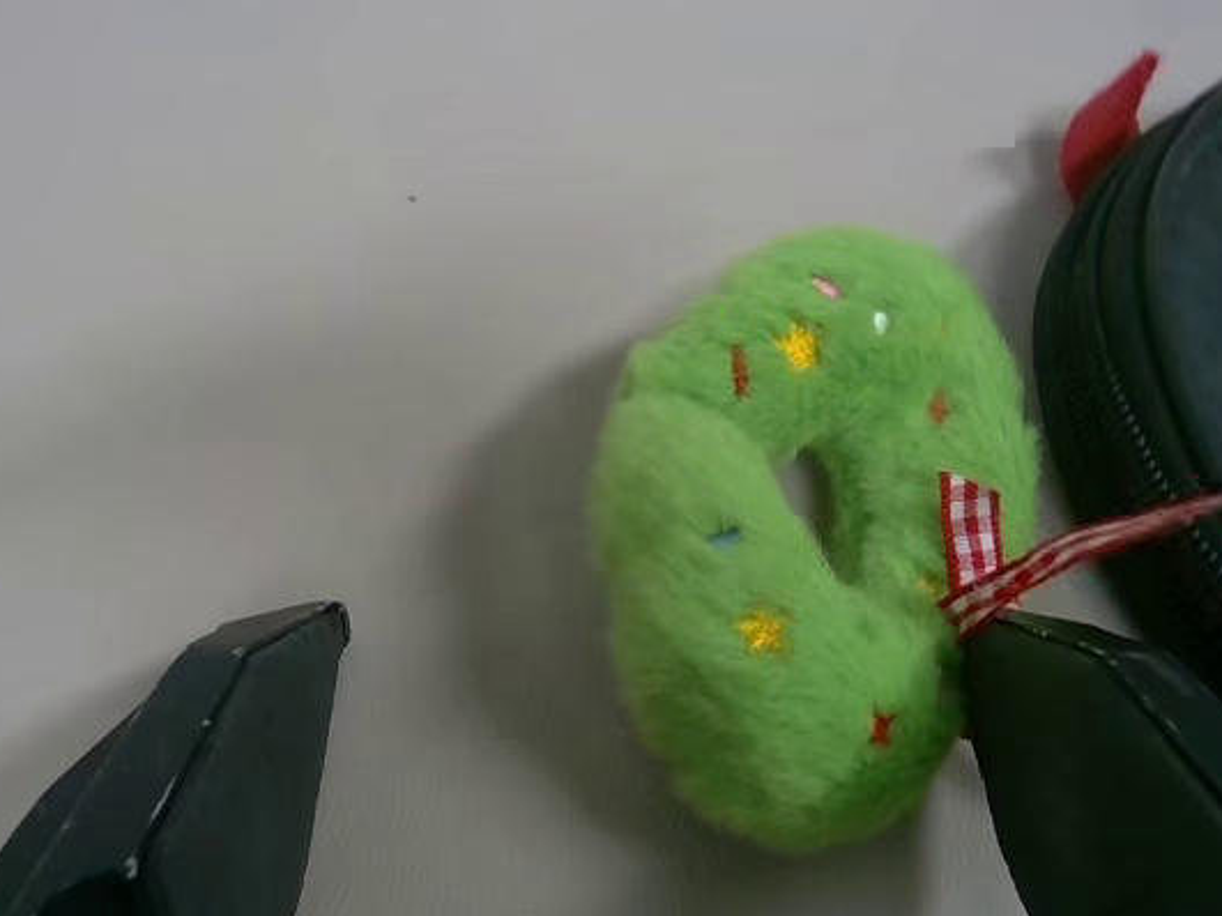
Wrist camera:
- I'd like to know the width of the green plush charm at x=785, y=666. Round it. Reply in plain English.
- The real width of the green plush charm at x=785, y=666 is roughly 4 centimetres.
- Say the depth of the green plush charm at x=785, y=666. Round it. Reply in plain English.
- Measured from the camera, the green plush charm at x=785, y=666 is 9 centimetres away.
